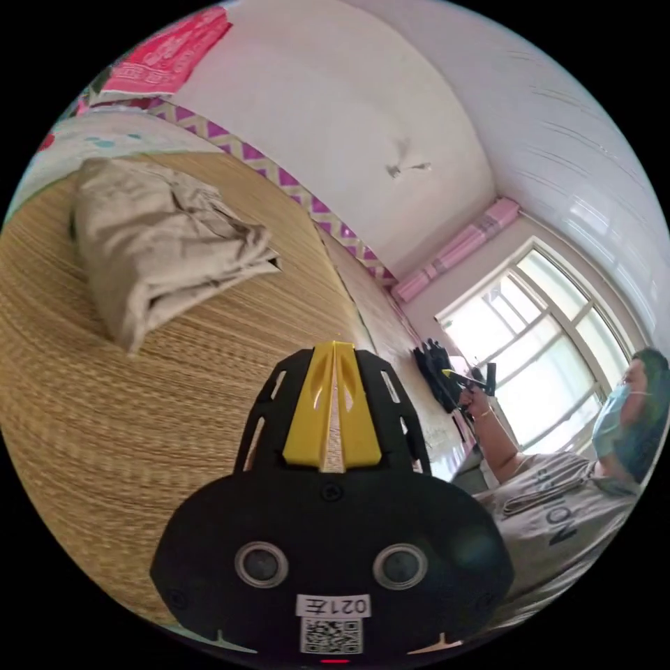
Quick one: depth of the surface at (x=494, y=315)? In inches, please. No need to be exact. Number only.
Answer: 110
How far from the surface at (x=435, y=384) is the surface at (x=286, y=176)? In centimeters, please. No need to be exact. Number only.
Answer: 301
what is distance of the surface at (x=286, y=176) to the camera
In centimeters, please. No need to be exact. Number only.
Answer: 202
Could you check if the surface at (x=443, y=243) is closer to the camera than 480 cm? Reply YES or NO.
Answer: YES
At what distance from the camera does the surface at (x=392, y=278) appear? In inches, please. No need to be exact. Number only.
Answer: 151
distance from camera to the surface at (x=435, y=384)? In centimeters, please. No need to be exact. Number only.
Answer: 157
